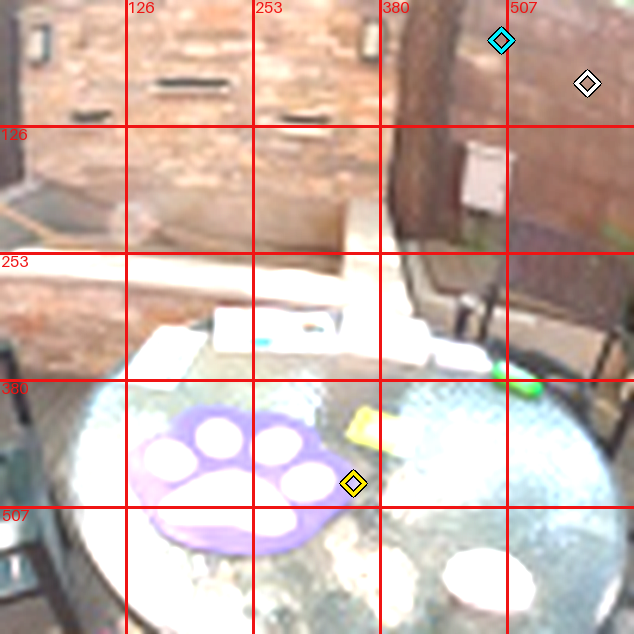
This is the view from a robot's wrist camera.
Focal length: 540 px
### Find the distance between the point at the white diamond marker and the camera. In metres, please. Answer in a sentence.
The point at the white diamond marker has a depth from the camera of 3.22 meters.

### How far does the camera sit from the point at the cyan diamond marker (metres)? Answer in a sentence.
By my estimate, the point at the cyan diamond marker is 3.18 meters from the camera.

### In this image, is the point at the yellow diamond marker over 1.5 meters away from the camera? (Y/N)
N

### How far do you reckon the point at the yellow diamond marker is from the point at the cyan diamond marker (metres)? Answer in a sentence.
Between the point at the yellow diamond marker and the point at the cyan diamond marker, the distance is 3.60 meters.

